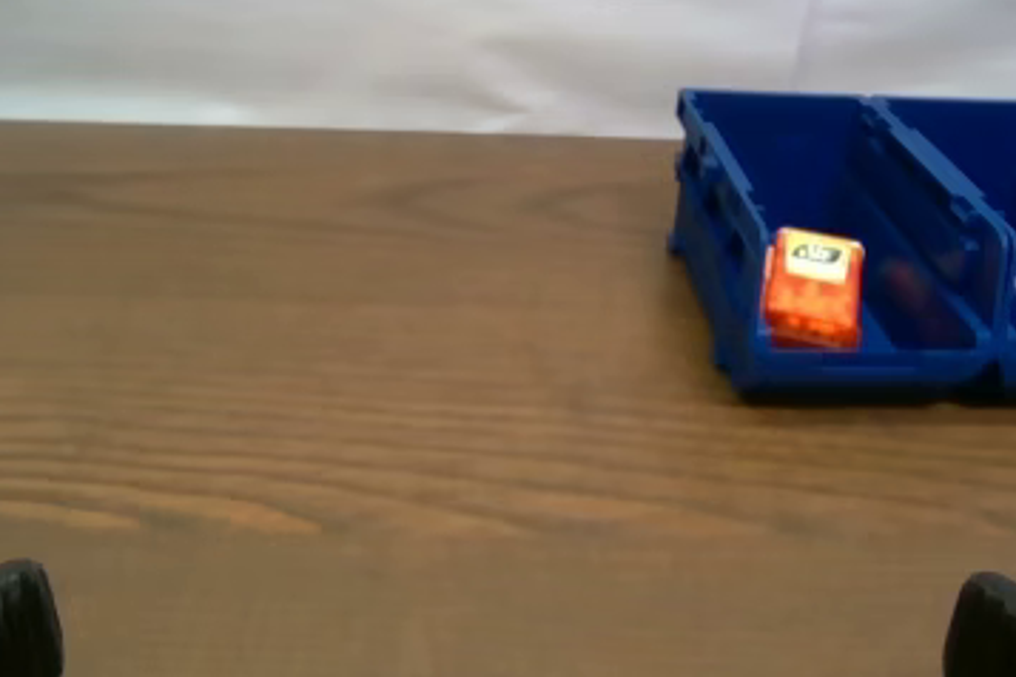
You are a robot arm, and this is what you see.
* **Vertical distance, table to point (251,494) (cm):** 0.0
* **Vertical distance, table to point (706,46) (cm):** 6.6
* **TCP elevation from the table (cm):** 16.8
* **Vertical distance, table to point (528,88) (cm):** 3.2
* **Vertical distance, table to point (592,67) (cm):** 4.8
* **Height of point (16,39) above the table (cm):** 5.2
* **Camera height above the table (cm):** 25.0
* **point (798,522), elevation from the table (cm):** 0.0
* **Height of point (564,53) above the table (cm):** 5.7
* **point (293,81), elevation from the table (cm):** 3.0
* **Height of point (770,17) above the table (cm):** 8.6
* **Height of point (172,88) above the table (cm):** 2.2
